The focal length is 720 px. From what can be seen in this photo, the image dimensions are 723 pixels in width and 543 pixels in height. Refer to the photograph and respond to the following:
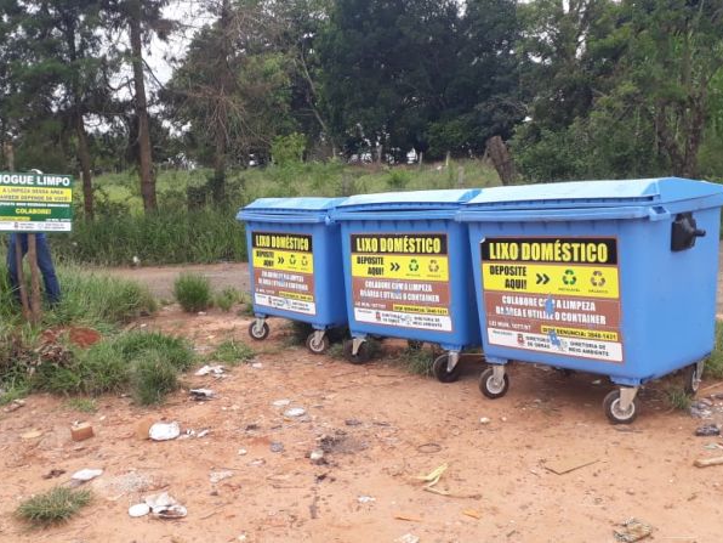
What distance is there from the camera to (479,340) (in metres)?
4.87

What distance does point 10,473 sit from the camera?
3792mm

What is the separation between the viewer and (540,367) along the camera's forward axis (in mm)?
5129

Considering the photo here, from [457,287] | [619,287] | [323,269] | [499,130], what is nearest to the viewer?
[619,287]

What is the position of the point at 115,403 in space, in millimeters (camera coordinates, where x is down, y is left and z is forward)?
(882, 1639, 4800)

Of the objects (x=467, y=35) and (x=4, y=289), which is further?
(x=467, y=35)

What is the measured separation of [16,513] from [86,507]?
1.00 ft

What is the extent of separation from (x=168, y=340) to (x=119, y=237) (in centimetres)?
820

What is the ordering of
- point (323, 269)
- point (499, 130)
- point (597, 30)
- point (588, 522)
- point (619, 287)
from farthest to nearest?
point (499, 130) > point (597, 30) > point (323, 269) > point (619, 287) > point (588, 522)

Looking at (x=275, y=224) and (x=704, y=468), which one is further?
(x=275, y=224)

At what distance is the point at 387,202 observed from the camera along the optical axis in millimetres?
5086

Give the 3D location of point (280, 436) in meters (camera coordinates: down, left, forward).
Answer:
(0.93, 0.46, 4.09)

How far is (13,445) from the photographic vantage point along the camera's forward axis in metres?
4.20

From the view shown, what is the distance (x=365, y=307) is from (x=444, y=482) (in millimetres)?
2054

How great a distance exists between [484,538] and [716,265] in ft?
8.20

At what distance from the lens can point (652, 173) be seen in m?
14.1

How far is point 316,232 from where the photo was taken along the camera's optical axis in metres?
5.62

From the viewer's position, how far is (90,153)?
581 inches

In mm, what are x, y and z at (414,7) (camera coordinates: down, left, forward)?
(-13992, -2802, 38524)

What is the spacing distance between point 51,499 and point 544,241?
289 cm

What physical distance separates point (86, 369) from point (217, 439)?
145 cm

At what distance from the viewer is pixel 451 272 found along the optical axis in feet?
15.7

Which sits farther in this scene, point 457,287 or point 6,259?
point 6,259
